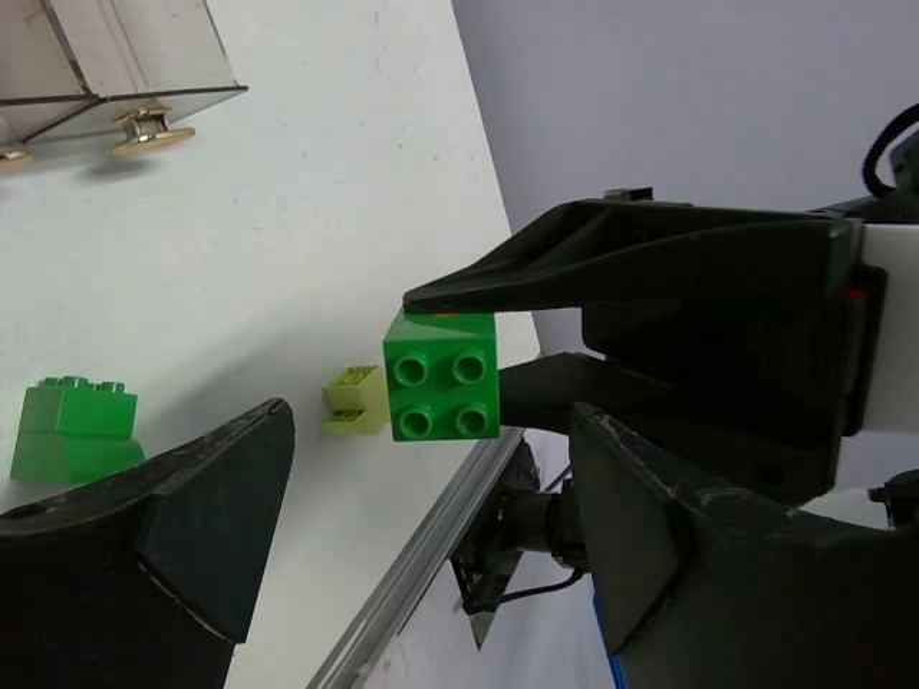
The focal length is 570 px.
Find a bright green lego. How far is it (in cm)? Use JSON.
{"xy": [441, 358], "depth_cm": 15.7}
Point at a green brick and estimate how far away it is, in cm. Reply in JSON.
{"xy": [72, 405], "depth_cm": 22.7}
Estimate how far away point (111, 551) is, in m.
0.071
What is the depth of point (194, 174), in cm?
32.1
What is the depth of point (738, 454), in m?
0.166
